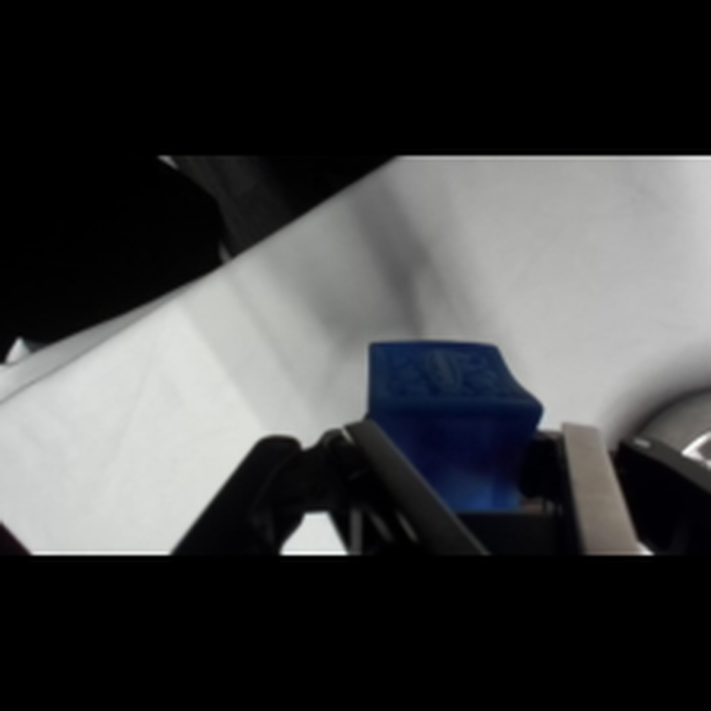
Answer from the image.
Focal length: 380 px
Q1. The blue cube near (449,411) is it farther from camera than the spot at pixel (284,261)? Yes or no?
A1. No.

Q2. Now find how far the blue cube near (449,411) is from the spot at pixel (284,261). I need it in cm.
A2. ~16.8 centimeters

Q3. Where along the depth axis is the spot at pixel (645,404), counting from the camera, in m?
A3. It's roughly 0.254 meters from the lens.

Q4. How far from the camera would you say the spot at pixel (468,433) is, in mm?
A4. About 119 millimeters from the camera.

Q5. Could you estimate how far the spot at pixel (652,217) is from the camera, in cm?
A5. 22.0 centimeters, roughly.

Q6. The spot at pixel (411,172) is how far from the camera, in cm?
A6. I'd estimate 22.4 centimeters.

